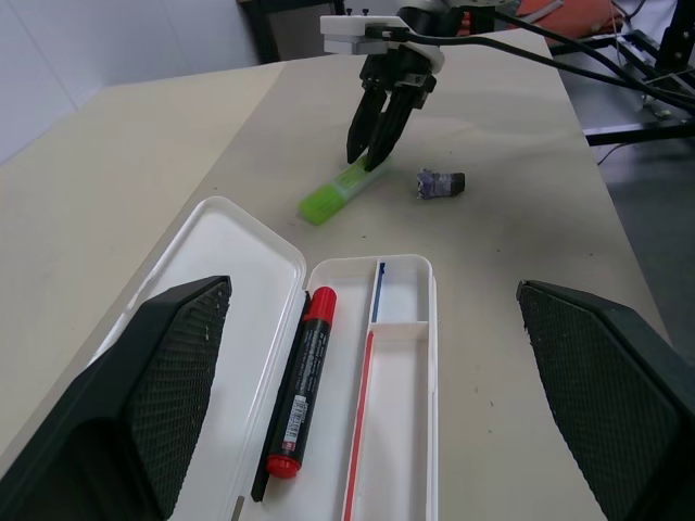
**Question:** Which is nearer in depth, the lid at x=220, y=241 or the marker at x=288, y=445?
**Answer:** marker

